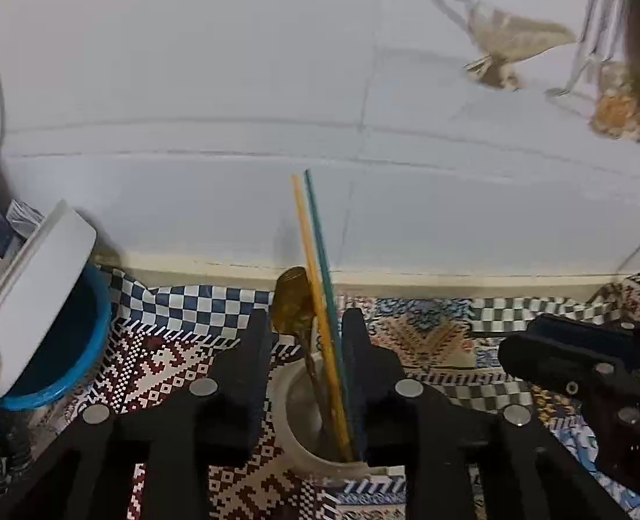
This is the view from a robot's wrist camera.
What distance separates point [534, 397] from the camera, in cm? 31.5
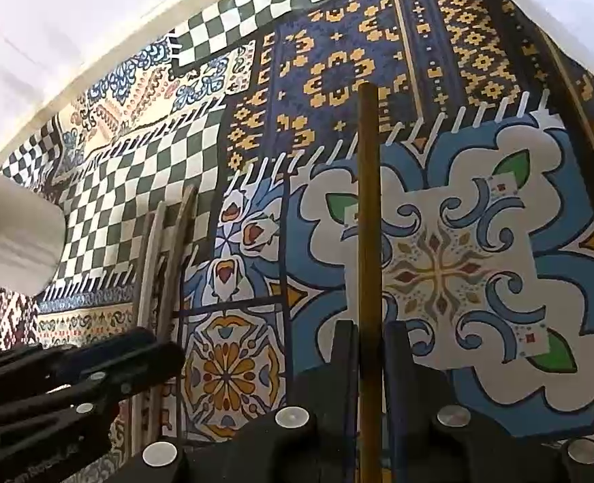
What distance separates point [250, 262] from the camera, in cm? 19.9
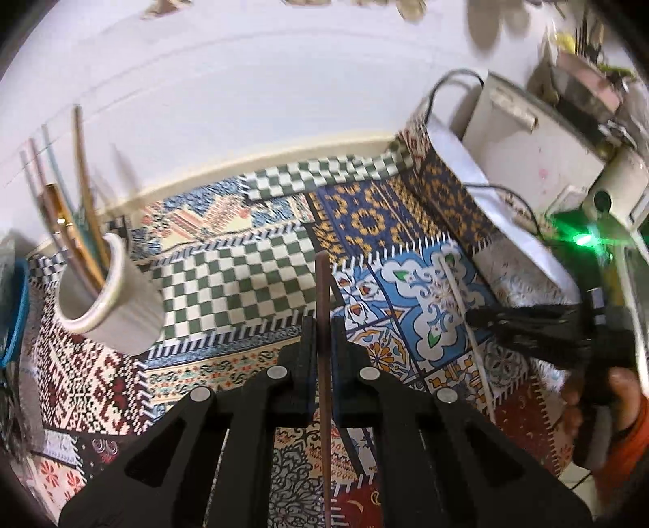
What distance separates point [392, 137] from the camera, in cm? 35.0
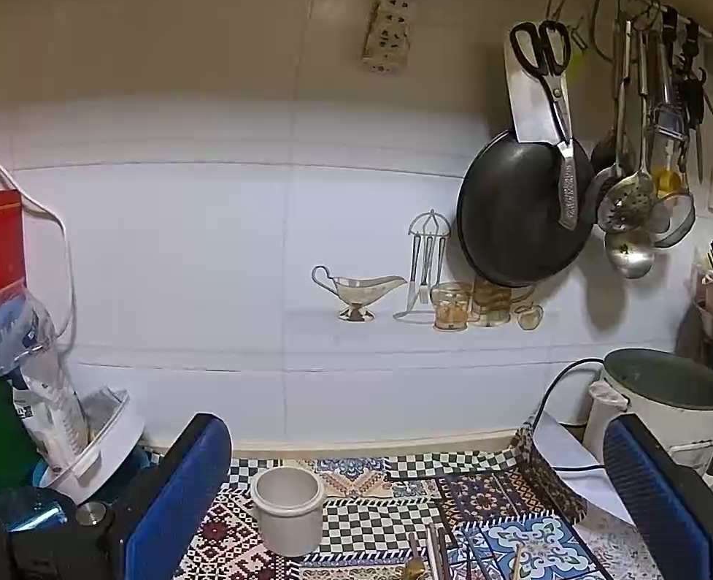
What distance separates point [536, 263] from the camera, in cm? 59.9
